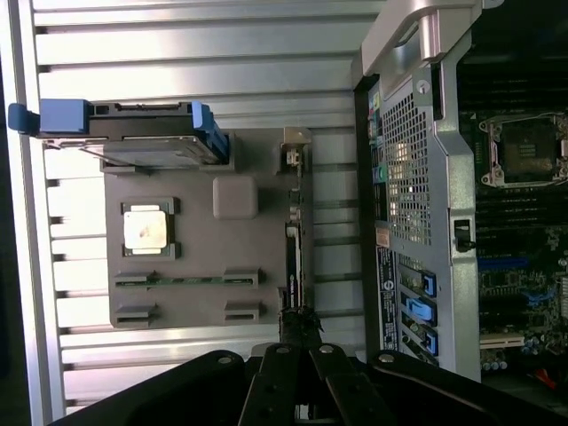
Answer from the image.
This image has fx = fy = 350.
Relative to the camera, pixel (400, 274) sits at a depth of 35.3cm.
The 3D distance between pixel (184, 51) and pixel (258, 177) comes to 15.5cm.
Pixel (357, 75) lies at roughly 34.3cm from the camera.
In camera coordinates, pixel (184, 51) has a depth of 36.8cm.
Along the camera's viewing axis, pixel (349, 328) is 38.2cm out.
